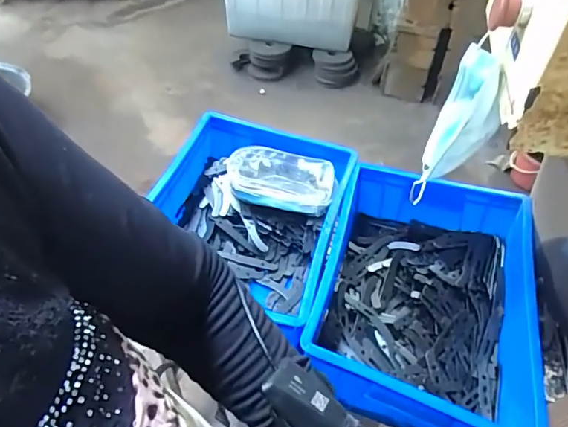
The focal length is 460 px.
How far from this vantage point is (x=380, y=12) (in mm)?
2371

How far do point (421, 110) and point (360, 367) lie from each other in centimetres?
174.2

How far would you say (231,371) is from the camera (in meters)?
0.35

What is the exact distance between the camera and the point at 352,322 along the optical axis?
2.343 ft

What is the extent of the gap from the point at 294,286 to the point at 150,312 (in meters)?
0.50

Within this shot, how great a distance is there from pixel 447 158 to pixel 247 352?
0.34 meters

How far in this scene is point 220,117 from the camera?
877 millimetres

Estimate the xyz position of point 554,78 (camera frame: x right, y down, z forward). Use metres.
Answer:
(0.226, -0.112, 0.382)

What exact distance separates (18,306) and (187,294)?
0.14 metres

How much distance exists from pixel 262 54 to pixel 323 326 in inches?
72.83

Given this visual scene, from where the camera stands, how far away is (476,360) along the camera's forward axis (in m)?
0.67

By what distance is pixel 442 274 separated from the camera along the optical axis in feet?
2.49

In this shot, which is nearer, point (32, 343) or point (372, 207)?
point (32, 343)

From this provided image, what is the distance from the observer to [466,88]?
1.792 ft

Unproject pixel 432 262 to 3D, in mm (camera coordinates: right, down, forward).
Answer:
(253, 84, 779)

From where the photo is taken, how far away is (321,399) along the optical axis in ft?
1.06

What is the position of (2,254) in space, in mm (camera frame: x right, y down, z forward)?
(-114, 16, 189)

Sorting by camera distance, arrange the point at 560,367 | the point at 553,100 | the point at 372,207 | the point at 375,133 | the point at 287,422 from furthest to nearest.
the point at 375,133 → the point at 372,207 → the point at 560,367 → the point at 553,100 → the point at 287,422

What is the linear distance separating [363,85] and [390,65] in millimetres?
149

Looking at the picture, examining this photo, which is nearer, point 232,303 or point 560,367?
point 232,303

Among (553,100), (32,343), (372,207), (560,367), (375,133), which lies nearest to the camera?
(32,343)

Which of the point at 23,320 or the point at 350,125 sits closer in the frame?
the point at 23,320

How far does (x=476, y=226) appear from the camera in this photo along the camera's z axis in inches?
32.02
